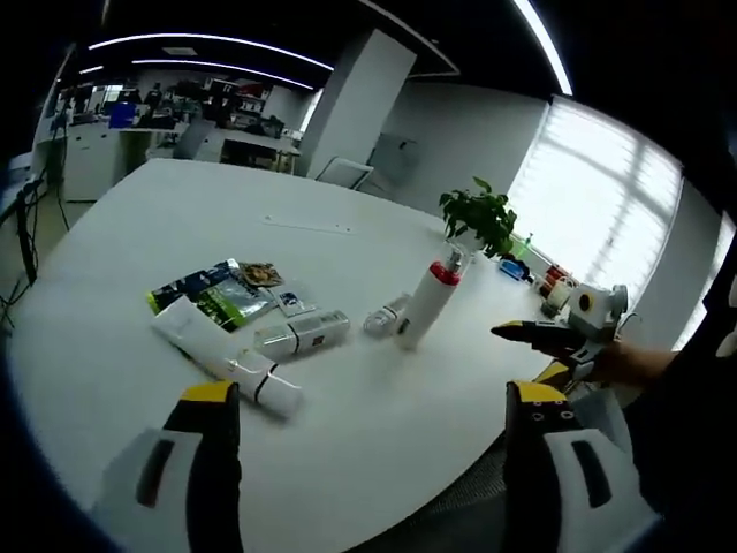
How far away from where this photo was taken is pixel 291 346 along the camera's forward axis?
24.6 centimetres

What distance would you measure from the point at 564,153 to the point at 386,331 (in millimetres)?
2742

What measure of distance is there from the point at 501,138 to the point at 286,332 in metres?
3.014

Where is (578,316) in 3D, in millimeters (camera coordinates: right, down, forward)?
(280, 56, 240)

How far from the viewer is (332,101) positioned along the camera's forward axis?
7.573ft

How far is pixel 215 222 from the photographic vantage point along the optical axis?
421 mm

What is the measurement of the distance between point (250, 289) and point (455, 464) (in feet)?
1.134

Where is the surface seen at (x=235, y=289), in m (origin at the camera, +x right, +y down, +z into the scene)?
(-0.190, 0.020, 0.296)

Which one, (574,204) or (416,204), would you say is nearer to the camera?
(574,204)

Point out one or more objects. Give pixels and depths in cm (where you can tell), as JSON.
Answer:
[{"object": "round white table", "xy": [380, 415], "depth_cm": 23.5}, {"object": "long white tube", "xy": [225, 360], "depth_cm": 18.7}, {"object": "potted plant", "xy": [481, 213], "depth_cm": 91.3}, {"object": "red band", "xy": [443, 274]}, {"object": "small clear bottle", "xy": [387, 316]}]

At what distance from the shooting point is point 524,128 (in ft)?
6.498

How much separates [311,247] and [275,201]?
0.896ft

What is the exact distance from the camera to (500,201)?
1.025m

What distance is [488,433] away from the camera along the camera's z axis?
0.822 feet

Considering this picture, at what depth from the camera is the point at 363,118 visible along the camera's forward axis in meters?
2.551

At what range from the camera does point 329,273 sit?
44.4 cm

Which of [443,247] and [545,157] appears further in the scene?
[545,157]

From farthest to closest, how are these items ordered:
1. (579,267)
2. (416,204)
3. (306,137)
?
(416,204) → (306,137) → (579,267)
